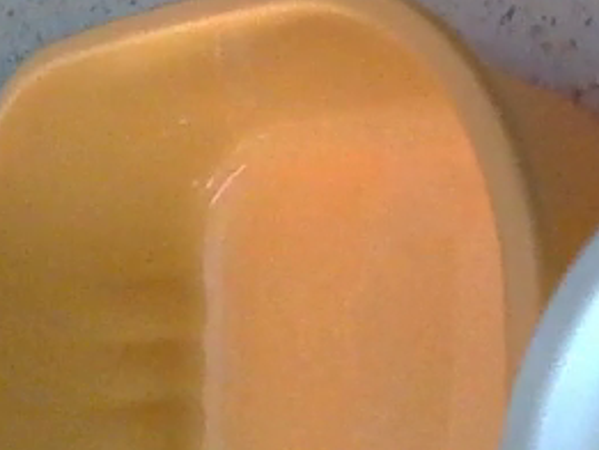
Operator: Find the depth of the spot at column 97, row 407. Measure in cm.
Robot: 24.2
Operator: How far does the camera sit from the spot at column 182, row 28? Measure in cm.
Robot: 15.9
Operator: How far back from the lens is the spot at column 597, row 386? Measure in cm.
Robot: 9.8
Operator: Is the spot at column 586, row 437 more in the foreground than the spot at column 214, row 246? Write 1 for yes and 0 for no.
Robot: 1
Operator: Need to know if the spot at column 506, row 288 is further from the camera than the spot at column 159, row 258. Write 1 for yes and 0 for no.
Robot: 0
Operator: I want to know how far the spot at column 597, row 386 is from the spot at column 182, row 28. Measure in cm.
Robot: 9.7
